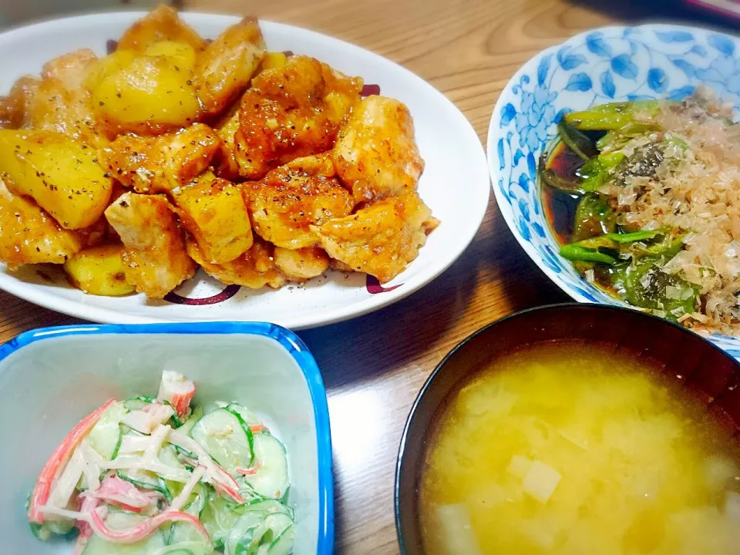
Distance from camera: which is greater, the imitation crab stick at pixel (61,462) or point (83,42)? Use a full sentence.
Of the imitation crab stick at pixel (61,462) and point (83,42), the more remote from the camera is point (83,42).
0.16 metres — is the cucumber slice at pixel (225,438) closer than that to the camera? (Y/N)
N
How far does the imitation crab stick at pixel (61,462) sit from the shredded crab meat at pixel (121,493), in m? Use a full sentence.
The real-world distance between the shredded crab meat at pixel (121,493) and the imitation crab stick at pixel (61,462) is approximately 0.027 metres.
